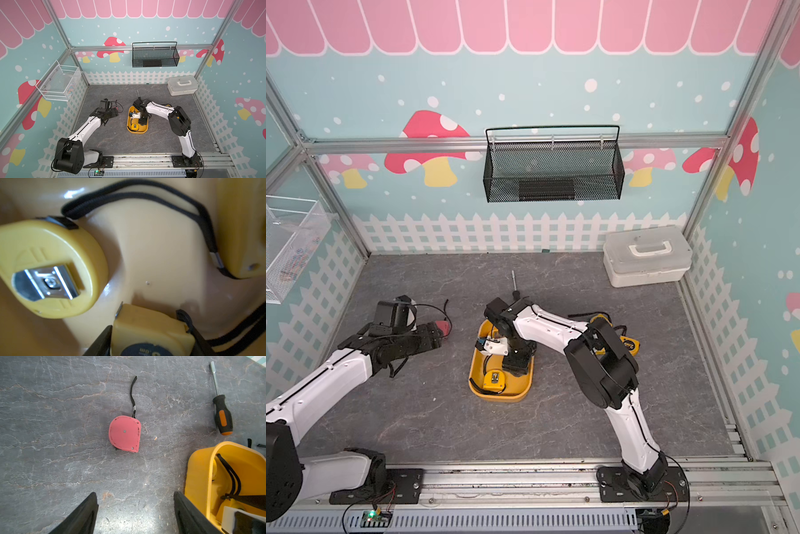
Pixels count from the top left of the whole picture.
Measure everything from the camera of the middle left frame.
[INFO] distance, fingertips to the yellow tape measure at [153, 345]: 2.8 centimetres
